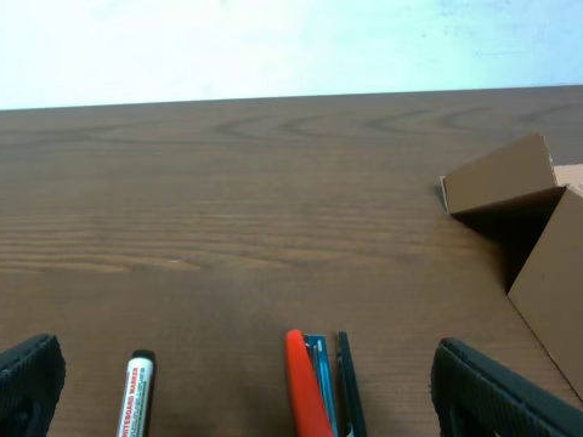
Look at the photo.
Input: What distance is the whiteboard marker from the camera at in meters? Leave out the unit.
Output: 0.243
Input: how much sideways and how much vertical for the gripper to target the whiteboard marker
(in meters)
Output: 0.063 to the left, 0.118 down
